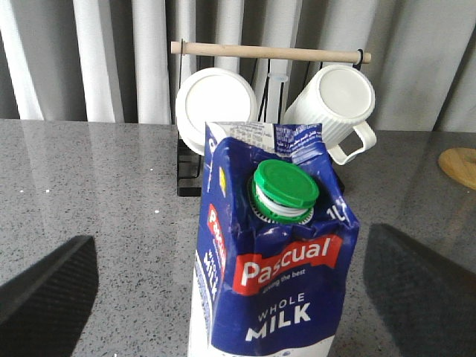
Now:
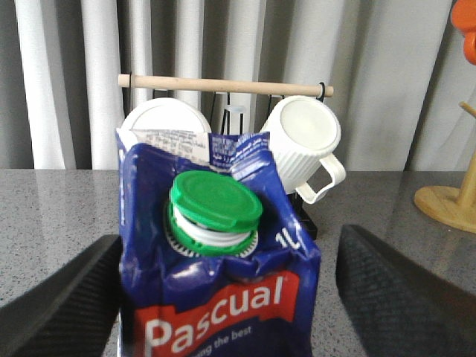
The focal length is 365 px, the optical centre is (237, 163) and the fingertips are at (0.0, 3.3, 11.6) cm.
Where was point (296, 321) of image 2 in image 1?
[337, 268]
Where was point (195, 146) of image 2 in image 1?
[264, 135]
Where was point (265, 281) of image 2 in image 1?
[317, 240]
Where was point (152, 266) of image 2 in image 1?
[248, 229]
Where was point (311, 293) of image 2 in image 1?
[350, 251]
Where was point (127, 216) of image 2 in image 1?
[227, 193]
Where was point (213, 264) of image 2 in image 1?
[286, 228]
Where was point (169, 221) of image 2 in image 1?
[253, 197]
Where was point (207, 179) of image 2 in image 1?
[279, 167]
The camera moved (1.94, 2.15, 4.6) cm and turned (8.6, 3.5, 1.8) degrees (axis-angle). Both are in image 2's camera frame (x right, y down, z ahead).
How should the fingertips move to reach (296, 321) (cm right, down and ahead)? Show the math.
Match in image 1: (337, 268)
Lens distortion: small
Without the rotation = (337, 268) rotated by (-8.6, -3.5, -1.8) degrees = (322, 325)
Disparity in x = 322 - 296 = 26 px
Pixels from centre = 322 - 237 = 85 px
Depth = (focal length · move right - pixels from centre · move ahead) / disparity = (365 · 1.94 - 85 · 4.6) / 26 = (708.1 - 391) / 26 = 317.1 / 26 = 12.2 cm
Right of the camera = (x - centre x) · depth / focal length = (296 - 237) · 12.2 / 365 = 2.0 cm
Down from the camera = (y - centre y) · depth / focal length = (321 - 163) · 12.2 / 365 = 5.3 cm
Offset = (right, down, depth) - fingertips = (2.0, 5.3, 12.2) - (0.0, 3.3, 11.6) = (2.0, 2.0, 0.6) cm
Between the fingers? no
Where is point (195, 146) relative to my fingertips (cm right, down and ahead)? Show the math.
Match in image 1: (264, 135)
Lens distortion: small
Without the rotation = (264, 135) rotated by (-8.6, -3.5, -1.8) degrees = (242, 189)
Disparity in x = 242 - 195 = 47 px
Pixels from centre = 242 - 237 = 5 px
Depth = (focal length · move right - pixels from centre · move ahead) / disparity = (365 · 1.94 - 5 · 4.6) / 47 = (708.1 - 23) / 47 = 685.1 / 47 = 14.6 cm
Right of the camera = (x - centre x) · depth / focal length = (195 - 237) · 14.6 / 365 = -1.7 cm
Down from the camera = (y - centre y) · depth / focal length = (146 - 163) · 14.6 / 365 = -0.7 cm
Offset = (right, down, depth) - fingertips = (-1.7, -0.7, 14.6) - (0.0, 3.3, 11.6) = (-1.7, -4.0, 3.0) cm
Between the fingers? no
